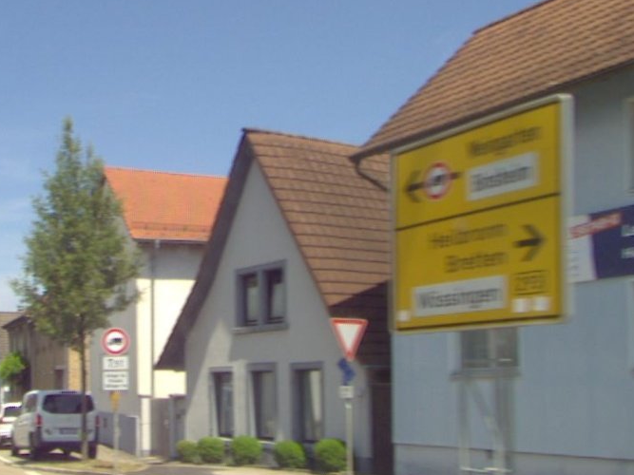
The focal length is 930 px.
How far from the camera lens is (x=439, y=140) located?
797 cm

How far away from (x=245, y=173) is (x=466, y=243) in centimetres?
1622

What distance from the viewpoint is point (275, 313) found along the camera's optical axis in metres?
22.6

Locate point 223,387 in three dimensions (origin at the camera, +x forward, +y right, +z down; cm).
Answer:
(2415, -239, 370)

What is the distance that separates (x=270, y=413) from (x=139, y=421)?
883cm

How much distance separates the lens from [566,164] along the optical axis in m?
6.96

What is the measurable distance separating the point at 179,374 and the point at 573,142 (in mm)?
25283

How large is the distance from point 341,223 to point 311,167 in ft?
5.65

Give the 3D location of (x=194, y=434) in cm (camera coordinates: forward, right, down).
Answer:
(2464, -321, 504)

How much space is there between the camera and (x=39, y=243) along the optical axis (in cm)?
2260

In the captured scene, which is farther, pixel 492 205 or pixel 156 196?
pixel 156 196

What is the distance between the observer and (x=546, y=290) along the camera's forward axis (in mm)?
6938

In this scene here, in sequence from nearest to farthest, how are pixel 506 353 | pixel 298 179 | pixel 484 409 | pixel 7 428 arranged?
pixel 484 409 < pixel 506 353 < pixel 298 179 < pixel 7 428

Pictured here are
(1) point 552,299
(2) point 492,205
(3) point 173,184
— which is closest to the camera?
(1) point 552,299

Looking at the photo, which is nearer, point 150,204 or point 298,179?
point 298,179

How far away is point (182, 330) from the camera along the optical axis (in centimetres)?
2503

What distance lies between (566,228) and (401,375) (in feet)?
39.5

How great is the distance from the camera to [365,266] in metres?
21.8

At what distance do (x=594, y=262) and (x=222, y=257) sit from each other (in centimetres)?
1073

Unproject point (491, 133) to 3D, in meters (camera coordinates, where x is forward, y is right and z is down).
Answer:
(7.50, 1.23, -0.71)

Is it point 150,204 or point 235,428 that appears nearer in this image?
point 235,428

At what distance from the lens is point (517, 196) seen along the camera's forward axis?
23.7 feet

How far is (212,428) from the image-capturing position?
944 inches
